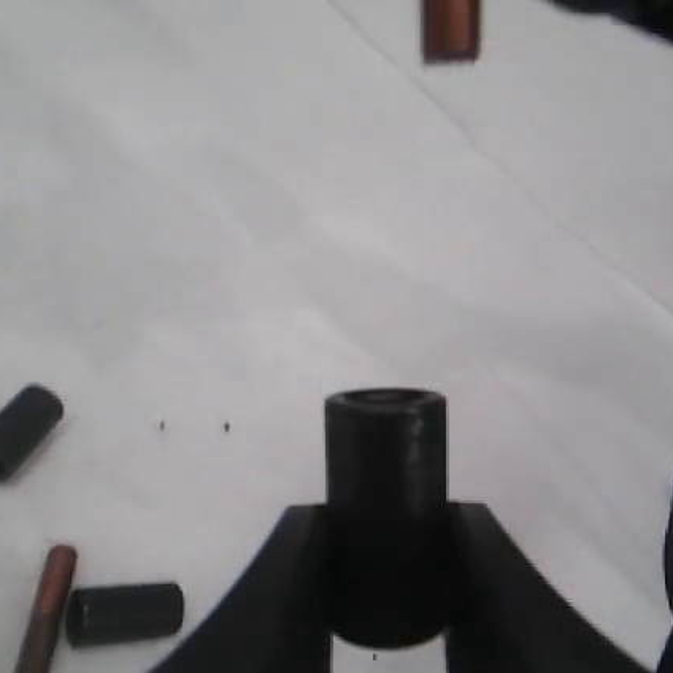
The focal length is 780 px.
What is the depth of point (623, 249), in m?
0.692
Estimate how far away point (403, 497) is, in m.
0.106
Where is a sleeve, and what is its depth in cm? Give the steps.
Position in the image: (388, 508)
Edges: (328, 521), (448, 515)
Apparent size = √((448 - 328)² + (521 - 515)²) = 120 px
Physical size ≈ 1.7 cm
Distance = focal length · physical size / apparent size = 780 · 1.7 / 120 = 11.1 cm
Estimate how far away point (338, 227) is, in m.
0.499
